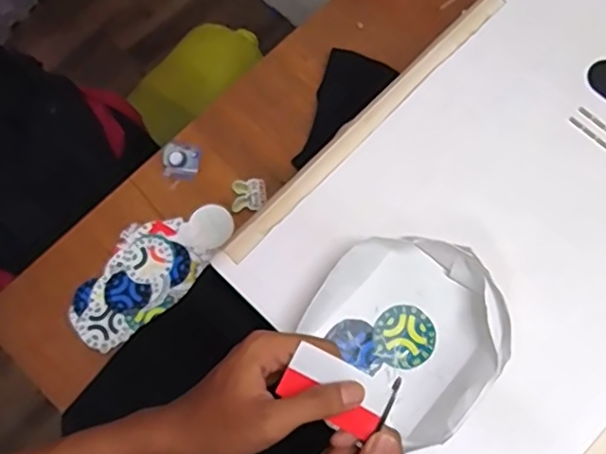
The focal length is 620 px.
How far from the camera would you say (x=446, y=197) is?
608 millimetres

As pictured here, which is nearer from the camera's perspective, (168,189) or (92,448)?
(92,448)

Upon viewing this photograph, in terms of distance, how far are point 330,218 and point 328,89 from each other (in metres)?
0.273

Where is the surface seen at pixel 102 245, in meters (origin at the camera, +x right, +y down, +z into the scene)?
(-0.247, 0.023, 0.775)

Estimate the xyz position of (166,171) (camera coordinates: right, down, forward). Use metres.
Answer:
(-0.173, -0.070, 0.796)

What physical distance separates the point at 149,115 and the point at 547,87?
1161 mm

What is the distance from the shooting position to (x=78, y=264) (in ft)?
2.503

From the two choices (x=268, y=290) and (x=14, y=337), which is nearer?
(x=268, y=290)

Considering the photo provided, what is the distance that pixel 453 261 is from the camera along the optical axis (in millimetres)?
565

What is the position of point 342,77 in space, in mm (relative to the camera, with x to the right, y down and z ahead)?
(52, -195, 816)

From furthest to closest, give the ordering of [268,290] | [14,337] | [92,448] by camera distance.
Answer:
1. [14,337]
2. [268,290]
3. [92,448]

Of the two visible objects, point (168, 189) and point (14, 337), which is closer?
point (14, 337)

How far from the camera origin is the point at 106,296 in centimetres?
74.8

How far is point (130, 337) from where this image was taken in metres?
0.729

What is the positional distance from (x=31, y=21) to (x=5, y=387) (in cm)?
103.0

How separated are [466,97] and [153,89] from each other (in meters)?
1.134

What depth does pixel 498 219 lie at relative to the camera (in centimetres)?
59.5

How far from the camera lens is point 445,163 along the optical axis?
24.33 inches

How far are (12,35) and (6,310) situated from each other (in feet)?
4.394

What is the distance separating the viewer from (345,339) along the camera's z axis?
0.565m

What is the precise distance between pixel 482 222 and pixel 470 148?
0.080 metres

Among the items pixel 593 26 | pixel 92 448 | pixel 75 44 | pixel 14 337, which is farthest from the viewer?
pixel 75 44

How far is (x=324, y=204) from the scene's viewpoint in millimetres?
611
